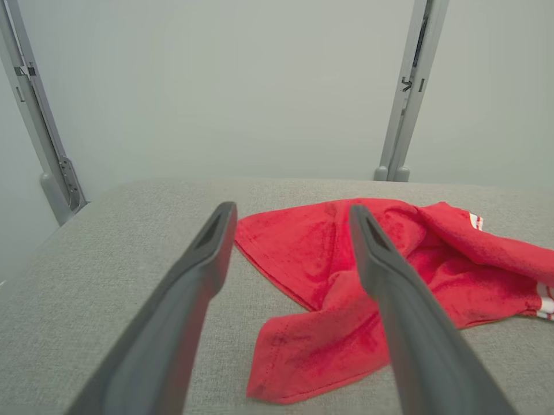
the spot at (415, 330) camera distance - 6.4 cm.
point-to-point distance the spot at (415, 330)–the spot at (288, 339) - 15.3 cm.
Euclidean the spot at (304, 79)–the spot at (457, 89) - 41.7 cm.
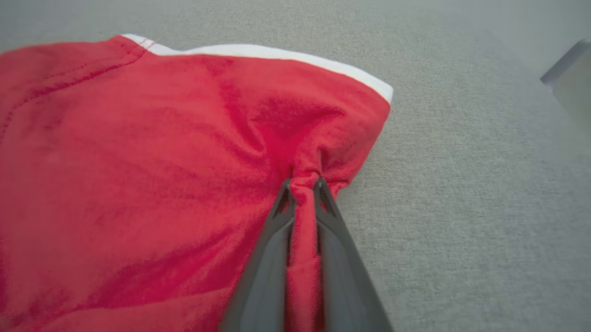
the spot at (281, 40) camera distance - 21.6 cm.
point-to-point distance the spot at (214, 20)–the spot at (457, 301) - 29.9 cm.
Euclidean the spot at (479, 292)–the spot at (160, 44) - 28.8 cm.
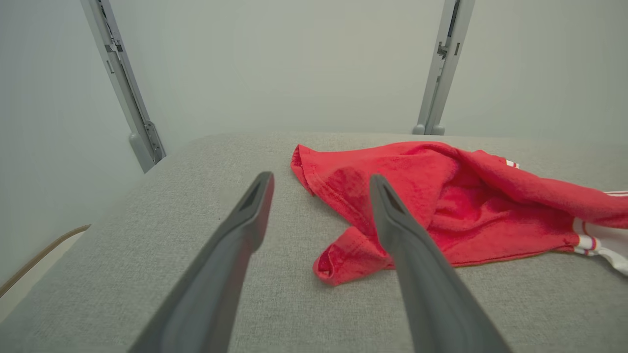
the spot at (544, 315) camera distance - 18.6 cm.
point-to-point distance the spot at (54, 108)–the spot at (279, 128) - 57.6 cm.
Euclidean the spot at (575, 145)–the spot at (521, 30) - 41.8 cm.
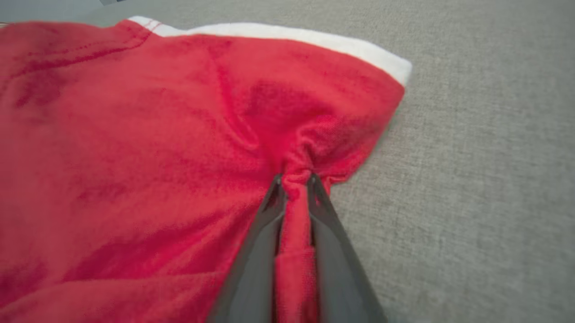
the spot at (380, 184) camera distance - 9.1 cm.
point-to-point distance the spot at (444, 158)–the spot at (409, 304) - 5.9 cm.
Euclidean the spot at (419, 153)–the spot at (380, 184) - 2.3 cm.
